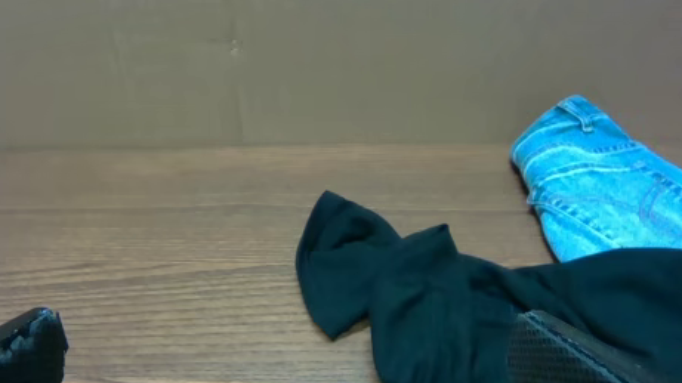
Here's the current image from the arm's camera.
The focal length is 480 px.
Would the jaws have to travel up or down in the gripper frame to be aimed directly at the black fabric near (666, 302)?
Shift down.
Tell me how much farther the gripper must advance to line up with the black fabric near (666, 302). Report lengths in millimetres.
161 mm from the fingertips.
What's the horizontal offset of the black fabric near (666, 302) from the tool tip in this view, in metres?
Around 0.234 m right.
